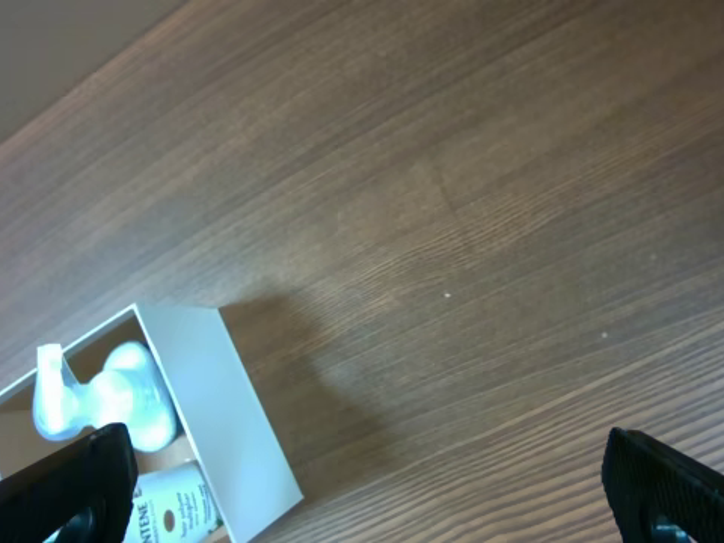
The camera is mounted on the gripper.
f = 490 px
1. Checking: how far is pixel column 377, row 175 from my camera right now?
Around 425 mm.
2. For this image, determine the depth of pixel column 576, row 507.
It's 347 mm away.
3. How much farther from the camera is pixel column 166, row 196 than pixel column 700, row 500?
It's 424 mm deeper.
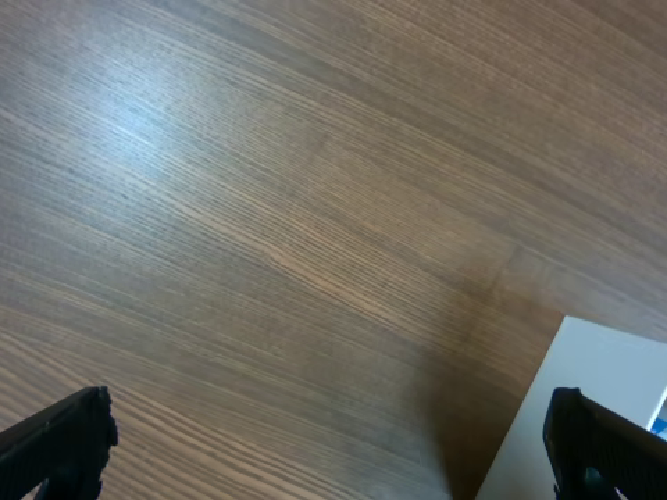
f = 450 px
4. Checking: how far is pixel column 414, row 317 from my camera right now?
Around 335 mm.
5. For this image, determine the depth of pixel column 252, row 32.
It's 314 mm away.
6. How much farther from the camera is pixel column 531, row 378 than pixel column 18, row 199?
It's 52 mm deeper.
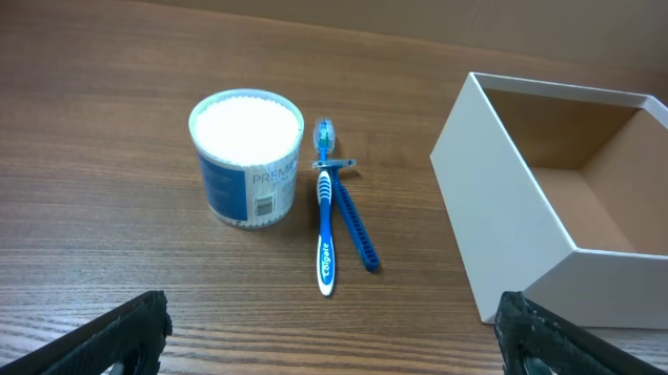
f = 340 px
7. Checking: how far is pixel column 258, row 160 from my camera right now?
Around 226 mm.
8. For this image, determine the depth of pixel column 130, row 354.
It's 81 mm away.
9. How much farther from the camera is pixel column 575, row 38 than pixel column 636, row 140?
It's 267 mm deeper.
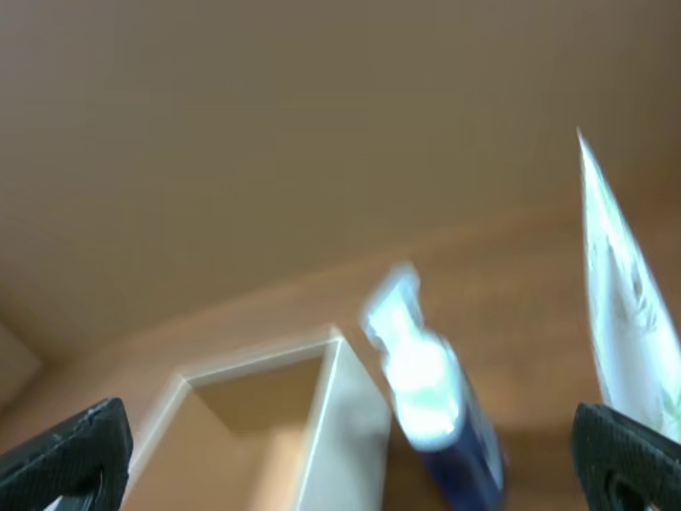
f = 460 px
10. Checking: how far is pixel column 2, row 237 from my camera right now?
Around 842 mm.
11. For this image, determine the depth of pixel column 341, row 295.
It's 655 mm away.
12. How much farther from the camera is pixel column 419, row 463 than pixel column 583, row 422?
It's 283 mm deeper.
